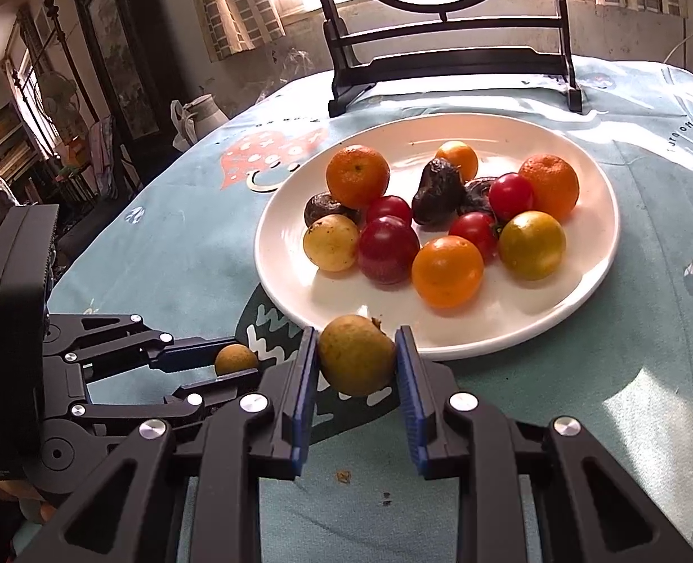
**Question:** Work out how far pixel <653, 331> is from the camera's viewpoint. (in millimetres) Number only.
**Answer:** 130

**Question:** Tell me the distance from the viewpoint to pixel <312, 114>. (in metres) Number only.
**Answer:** 0.496

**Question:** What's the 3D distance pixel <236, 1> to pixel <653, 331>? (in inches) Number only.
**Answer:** 54.2

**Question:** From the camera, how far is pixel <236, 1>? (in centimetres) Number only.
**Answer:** 87.9

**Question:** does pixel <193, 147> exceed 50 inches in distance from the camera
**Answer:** no

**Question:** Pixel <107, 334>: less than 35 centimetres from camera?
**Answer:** yes

